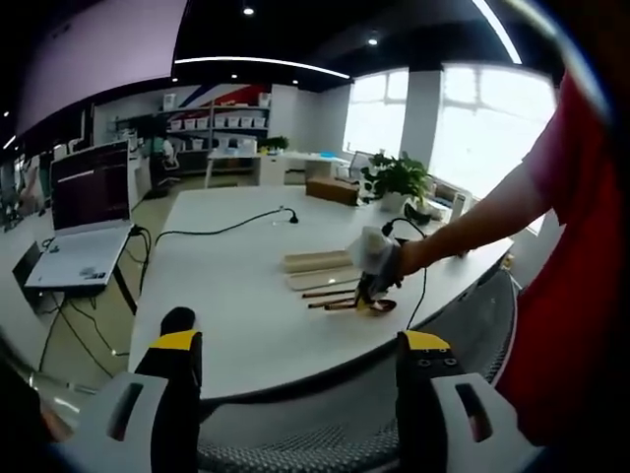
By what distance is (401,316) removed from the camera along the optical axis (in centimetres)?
44.4

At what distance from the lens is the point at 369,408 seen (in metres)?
0.250

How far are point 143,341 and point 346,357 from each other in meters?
0.405

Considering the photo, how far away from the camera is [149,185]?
3.441 meters

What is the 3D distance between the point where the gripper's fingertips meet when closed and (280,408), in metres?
0.252

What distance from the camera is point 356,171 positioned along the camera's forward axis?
3.103 m

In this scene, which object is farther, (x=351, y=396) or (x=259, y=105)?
(x=259, y=105)

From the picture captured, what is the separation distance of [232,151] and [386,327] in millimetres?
3636

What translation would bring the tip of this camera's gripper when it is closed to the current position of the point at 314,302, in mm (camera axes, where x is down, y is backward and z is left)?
(98, -347, -15)

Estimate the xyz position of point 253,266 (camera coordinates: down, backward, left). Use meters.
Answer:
(0.078, -0.563, 0.154)

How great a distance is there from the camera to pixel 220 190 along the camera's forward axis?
1.167 m

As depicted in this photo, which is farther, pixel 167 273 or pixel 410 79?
pixel 410 79

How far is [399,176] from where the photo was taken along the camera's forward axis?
1061 mm

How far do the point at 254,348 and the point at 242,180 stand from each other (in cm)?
436.4

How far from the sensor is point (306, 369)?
12.39 inches

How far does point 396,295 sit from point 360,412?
0.340 metres

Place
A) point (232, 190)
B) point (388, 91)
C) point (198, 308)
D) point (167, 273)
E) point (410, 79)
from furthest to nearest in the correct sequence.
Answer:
1. point (388, 91)
2. point (410, 79)
3. point (232, 190)
4. point (167, 273)
5. point (198, 308)

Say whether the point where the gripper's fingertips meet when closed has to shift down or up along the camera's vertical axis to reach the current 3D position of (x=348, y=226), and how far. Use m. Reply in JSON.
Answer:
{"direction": "up", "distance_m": 0.103}

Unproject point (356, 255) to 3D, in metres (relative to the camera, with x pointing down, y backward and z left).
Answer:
(0.029, -0.340, -0.080)

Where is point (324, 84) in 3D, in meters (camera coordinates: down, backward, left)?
(-4.291, -4.647, -0.430)

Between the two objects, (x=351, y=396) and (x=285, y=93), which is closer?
(x=351, y=396)

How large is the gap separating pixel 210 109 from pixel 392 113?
4577 millimetres

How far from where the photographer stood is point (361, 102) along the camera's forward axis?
3610mm

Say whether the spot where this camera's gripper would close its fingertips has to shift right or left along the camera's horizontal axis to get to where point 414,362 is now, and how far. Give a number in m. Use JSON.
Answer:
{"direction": "right", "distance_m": 0.051}

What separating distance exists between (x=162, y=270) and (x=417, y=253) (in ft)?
2.033

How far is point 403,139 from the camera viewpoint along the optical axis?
8.816 ft

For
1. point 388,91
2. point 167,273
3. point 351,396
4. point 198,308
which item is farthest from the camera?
point 388,91
